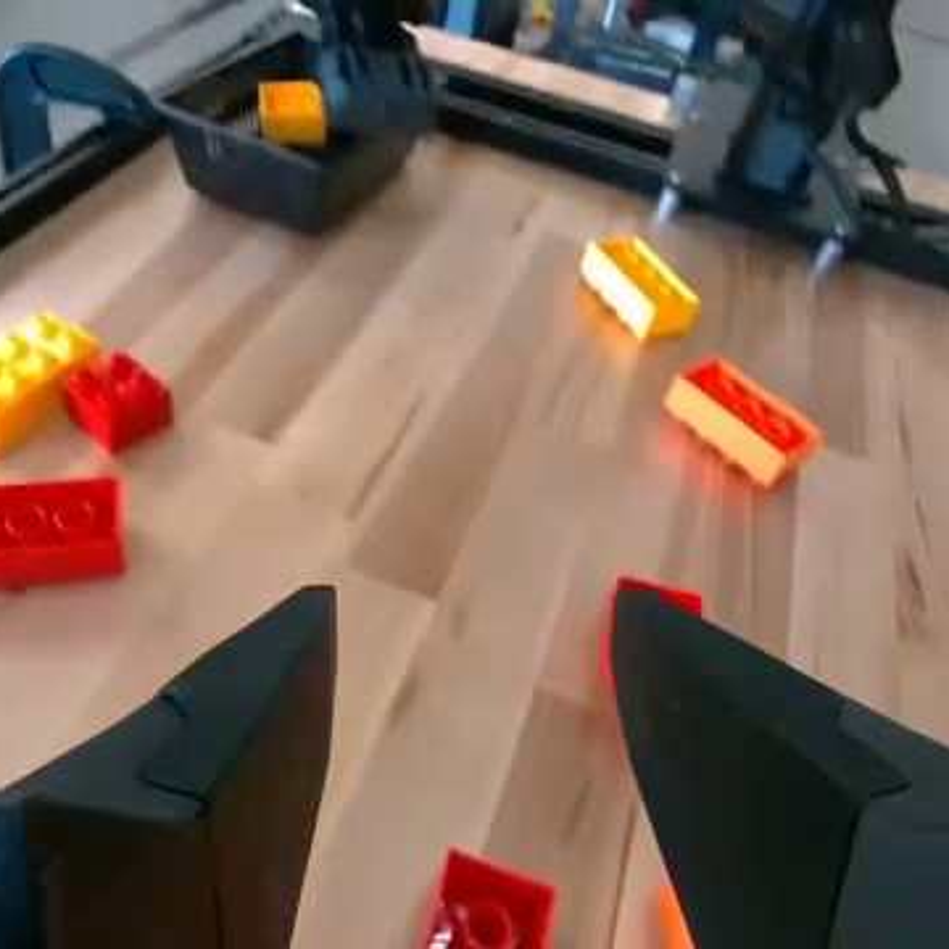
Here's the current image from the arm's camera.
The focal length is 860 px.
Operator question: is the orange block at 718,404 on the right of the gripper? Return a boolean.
true
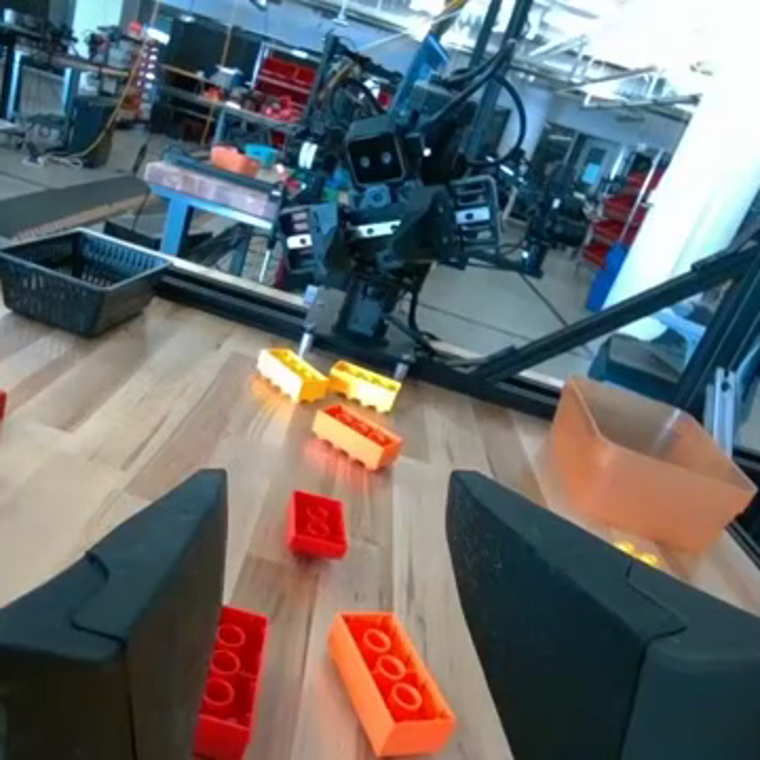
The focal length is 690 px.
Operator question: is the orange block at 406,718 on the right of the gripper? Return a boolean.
true
